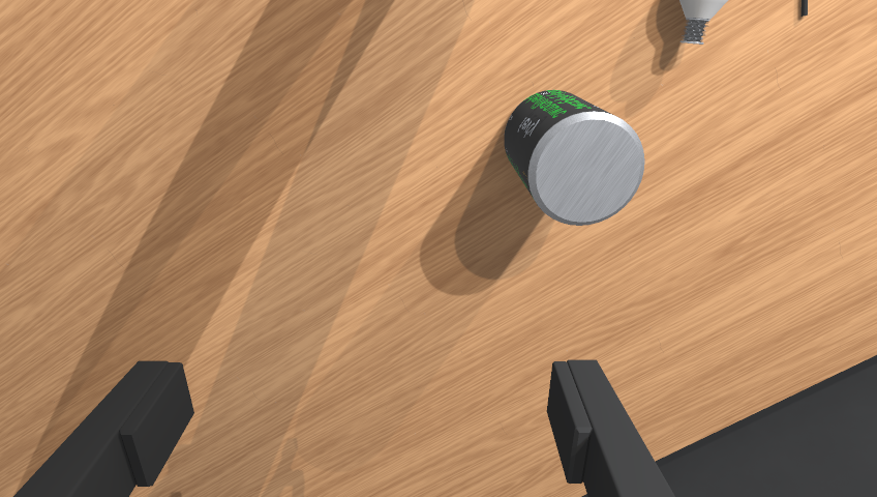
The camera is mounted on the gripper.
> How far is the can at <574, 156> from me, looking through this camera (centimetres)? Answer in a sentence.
From the lens, the can at <574, 156> is about 32.6 centimeters away.
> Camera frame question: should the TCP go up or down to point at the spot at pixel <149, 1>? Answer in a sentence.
For pointing at the spot at pixel <149, 1>, the required shift in the wrist image is up.
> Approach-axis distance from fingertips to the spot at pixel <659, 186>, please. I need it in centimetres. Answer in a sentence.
Counting only the direction the gripper points, the spot at pixel <659, 186> is ahead of the jaw tips by 35.8 centimeters.
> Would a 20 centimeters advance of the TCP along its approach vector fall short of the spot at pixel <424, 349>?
Yep
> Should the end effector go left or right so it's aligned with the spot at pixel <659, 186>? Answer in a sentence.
To center on the spot at pixel <659, 186>, the arm must translate right.
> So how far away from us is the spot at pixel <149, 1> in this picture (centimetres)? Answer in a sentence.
The distance from the camera to the spot at pixel <149, 1> is 38.0 centimeters.
